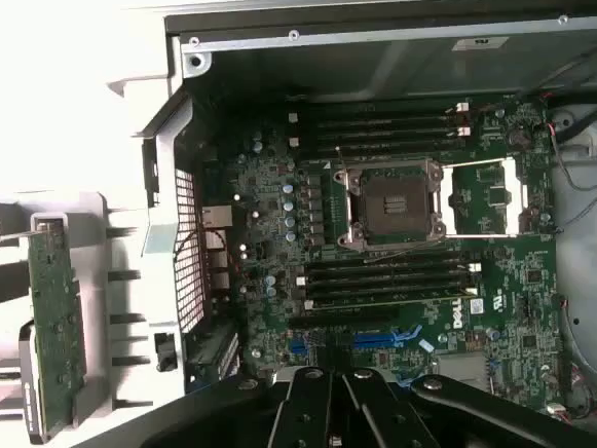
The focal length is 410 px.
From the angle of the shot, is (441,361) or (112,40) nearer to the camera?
(112,40)

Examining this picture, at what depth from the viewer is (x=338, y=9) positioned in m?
0.201

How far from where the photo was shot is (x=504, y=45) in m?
0.244

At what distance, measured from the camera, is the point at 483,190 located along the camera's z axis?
35.1 cm

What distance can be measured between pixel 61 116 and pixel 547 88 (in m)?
0.430

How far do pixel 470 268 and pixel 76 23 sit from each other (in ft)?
1.342

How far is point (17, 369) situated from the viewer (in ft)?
1.133

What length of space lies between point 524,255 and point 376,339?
0.151 metres

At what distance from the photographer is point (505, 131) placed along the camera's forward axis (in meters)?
0.349

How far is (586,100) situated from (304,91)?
0.263m

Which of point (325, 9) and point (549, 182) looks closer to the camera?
point (325, 9)

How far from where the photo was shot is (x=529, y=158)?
350 mm

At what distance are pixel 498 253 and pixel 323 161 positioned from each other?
0.175m

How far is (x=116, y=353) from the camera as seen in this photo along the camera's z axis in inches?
14.70

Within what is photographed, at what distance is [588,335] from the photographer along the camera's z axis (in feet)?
1.203

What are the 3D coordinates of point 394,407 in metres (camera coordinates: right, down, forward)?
(0.021, 0.041, 0.090)

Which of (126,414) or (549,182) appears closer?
(549,182)

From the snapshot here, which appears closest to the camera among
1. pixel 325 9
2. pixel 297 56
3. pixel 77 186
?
pixel 325 9

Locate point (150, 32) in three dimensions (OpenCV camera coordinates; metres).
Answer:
(-0.073, -0.095, 0.200)

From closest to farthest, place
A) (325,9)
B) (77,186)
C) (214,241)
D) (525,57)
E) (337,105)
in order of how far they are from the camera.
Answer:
(325,9) < (525,57) < (214,241) < (337,105) < (77,186)

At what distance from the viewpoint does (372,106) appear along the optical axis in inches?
13.69

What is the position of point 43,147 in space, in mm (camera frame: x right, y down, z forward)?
(-231, -70, 369)

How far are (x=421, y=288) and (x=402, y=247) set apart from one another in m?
0.040
